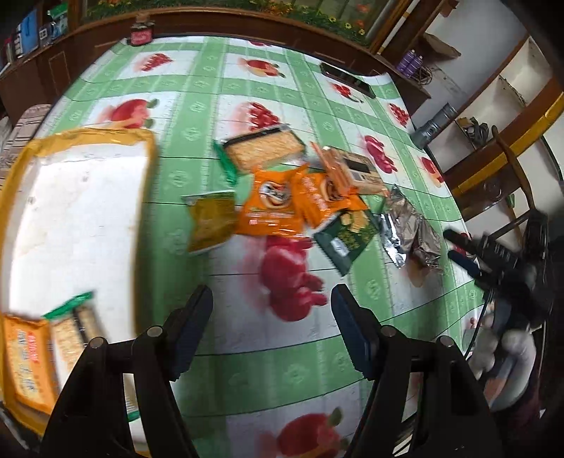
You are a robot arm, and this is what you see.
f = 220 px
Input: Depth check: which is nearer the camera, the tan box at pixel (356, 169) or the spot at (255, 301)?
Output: spot at (255, 301)
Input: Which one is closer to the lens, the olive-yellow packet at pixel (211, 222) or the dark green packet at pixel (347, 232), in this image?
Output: olive-yellow packet
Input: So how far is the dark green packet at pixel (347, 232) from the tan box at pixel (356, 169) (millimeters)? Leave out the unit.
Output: 75
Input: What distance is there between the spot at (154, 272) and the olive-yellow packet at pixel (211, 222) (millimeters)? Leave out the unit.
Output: 65
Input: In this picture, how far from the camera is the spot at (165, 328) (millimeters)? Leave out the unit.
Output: 75
